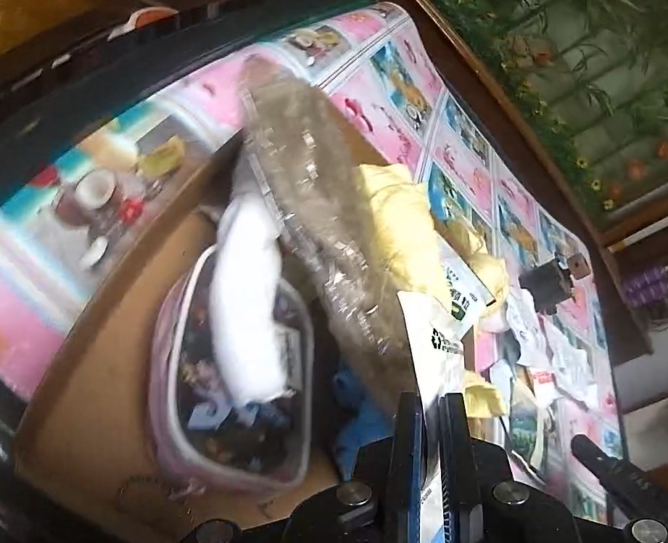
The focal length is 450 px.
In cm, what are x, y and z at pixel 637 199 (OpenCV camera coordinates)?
(117.3, -30.6, 146.2)

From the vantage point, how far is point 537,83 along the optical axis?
133.3 cm

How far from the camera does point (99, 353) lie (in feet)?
0.522

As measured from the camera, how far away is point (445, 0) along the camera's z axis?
121.7 cm

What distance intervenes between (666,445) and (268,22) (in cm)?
173.4

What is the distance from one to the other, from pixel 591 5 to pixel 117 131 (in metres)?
1.485

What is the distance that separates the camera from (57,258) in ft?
0.550

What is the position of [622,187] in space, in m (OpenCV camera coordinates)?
(1.094, -0.347, 1.461)

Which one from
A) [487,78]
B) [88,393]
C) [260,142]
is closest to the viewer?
[88,393]

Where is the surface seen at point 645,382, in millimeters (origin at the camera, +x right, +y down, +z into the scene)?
(1332, 476, 1570)

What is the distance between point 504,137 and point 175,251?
1.408 m

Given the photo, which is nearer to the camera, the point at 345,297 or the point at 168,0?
the point at 345,297

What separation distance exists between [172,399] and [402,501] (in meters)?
0.086

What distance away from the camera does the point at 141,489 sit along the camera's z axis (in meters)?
0.143

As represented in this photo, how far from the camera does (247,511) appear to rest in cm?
16.6

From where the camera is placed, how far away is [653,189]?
4.650 feet

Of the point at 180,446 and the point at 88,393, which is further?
the point at 88,393

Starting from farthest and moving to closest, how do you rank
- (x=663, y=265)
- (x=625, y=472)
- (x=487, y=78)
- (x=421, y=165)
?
1. (x=663, y=265)
2. (x=487, y=78)
3. (x=421, y=165)
4. (x=625, y=472)

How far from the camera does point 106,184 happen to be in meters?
0.201

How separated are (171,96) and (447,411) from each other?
0.819ft

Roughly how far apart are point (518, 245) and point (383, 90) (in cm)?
30.8

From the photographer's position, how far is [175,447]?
12.7cm
